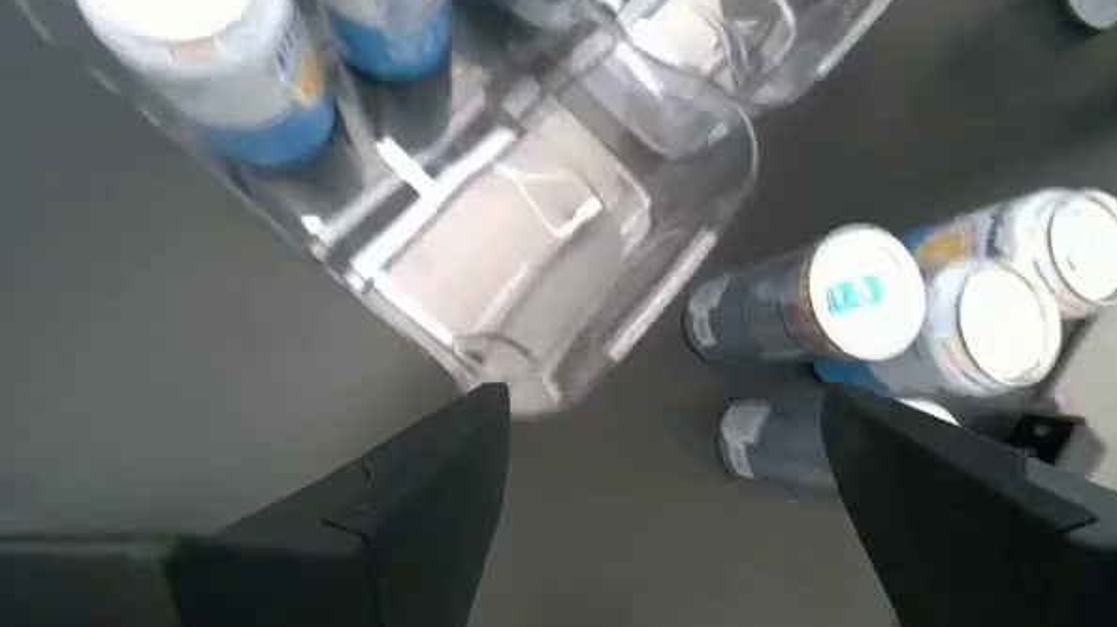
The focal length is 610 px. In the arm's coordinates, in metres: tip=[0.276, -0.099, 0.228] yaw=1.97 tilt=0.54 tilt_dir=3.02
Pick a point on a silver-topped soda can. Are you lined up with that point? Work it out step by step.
Silver-topped soda can: at (825, 302)
Spot straight below the gripper: (506, 386)
Gap right in the image ≈ 0.106 m
Gap up in the image ≈ 0.035 m
Image right, in the arm's axes = (cos(yaw), sin(yaw)) = (cos(1.97), sin(1.97)) = (-0.389, 0.921)
Image up, in the arm's axes = (-sin(yaw), cos(yaw)) = (-0.921, -0.389)
Move = gap right × image right + gap up × image up = 0.106 × (-0.389, 0.921) + 0.035 × (-0.921, -0.389) = (-0.073, 0.084) m
New position = tip + move = (0.276, -0.099) + (-0.073, 0.084) = (0.203, -0.015) m
Distance to move = √((-0.073)² + 0.084²) = 0.111 m
Lined up (within 0.02 m)? 0.111 ≥ 0.02, so no
